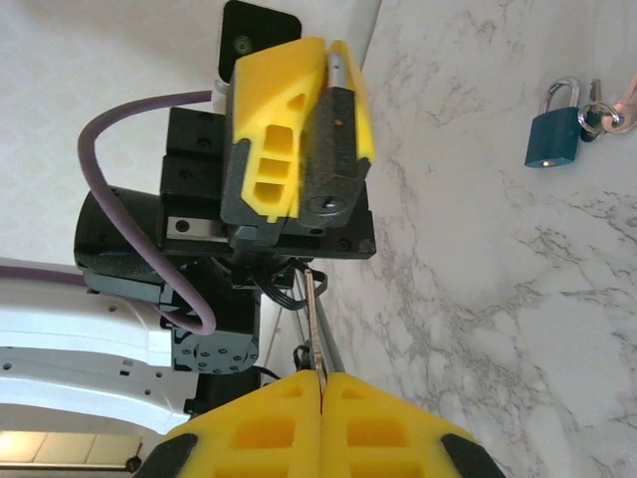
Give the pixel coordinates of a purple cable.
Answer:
(87, 159)

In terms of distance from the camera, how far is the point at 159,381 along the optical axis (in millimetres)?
366

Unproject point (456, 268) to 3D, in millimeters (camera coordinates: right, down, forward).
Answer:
(89, 17, 253)

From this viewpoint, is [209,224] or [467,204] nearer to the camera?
[209,224]

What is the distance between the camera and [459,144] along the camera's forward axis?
275 mm

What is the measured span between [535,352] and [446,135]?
0.561ft

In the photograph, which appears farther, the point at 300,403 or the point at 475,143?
the point at 475,143

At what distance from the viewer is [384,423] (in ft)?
0.23

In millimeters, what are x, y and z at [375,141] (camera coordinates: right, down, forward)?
(63, -110, 430)

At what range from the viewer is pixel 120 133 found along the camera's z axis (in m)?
0.57

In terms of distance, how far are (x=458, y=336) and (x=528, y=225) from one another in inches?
3.12

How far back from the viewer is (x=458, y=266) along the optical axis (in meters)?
0.25

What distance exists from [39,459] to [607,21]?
3.64m

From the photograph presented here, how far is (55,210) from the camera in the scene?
59.2 centimetres

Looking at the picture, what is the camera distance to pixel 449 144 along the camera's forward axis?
287 mm

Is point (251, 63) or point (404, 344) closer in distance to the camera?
point (251, 63)

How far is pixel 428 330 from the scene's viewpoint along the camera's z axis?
0.27 meters

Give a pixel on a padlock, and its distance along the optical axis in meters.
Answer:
(552,134), 0.183 meters

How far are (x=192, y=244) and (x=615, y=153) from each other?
0.610ft
